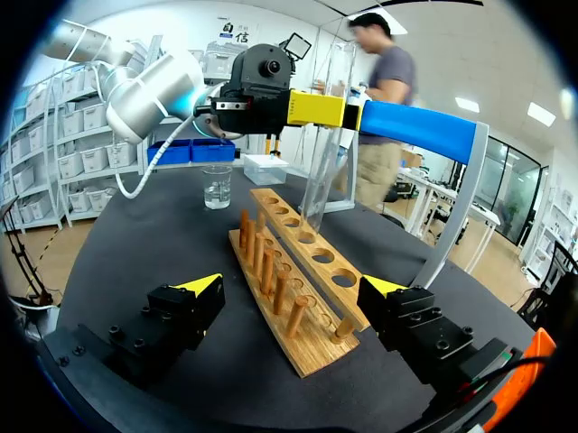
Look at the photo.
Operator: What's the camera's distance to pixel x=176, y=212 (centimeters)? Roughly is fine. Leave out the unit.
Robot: 35
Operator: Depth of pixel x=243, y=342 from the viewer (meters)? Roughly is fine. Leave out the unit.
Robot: 0.15
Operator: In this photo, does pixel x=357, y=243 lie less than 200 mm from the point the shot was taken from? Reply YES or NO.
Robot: NO
